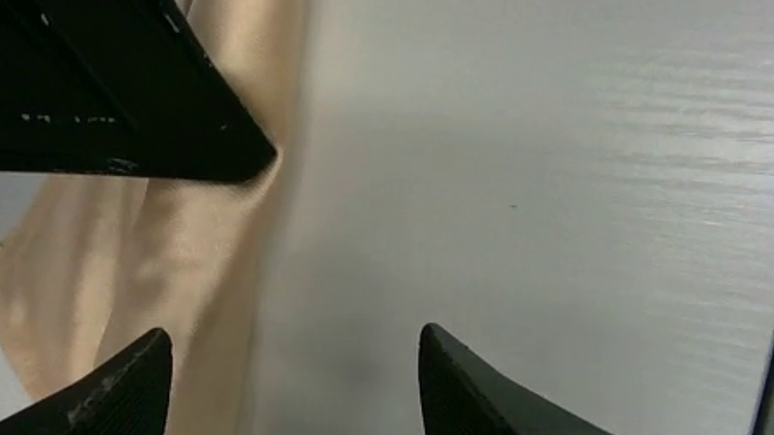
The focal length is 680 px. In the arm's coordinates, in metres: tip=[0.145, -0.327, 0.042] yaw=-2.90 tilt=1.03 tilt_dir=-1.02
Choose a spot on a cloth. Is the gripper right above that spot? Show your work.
Cloth: pixel (107, 261)
Going straight down, the gripper lands at: (344, 335)
Offset right in the image ~ -0.072 m
Offset up in the image ~ 0.021 m
Image right, in the arm's axes = (cos(yaw), sin(yaw)) = (cos(-2.90), sin(-2.90)) = (-0.971, -0.239)
Image up, in the arm's axes = (-sin(yaw), cos(yaw)) = (0.239, -0.971)
Move = offset right * image right + offset up * image up = -0.072 * (-0.971, -0.239) + 0.021 * (0.239, -0.971) = (0.075, -0.003) m
Target = tip + move = (0.145, -0.327) + (0.075, -0.003) = (0.220, -0.330) m
Distance to move = sqrt(0.075**2 + (-0.003)**2) = 0.075 m
Lined up (within 0.02 m)? 0.075 >= 0.02, so no
